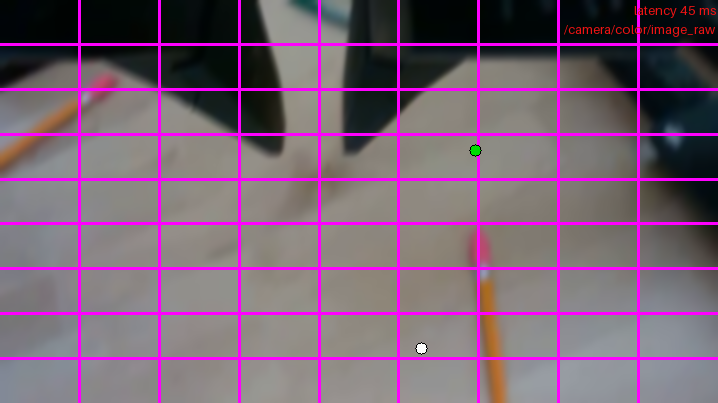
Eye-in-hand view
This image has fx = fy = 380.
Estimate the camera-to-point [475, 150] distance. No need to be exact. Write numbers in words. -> twenty-five centimetres
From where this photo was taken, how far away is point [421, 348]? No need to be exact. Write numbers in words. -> twenty-two centimetres
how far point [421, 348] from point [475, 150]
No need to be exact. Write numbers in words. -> thirteen centimetres
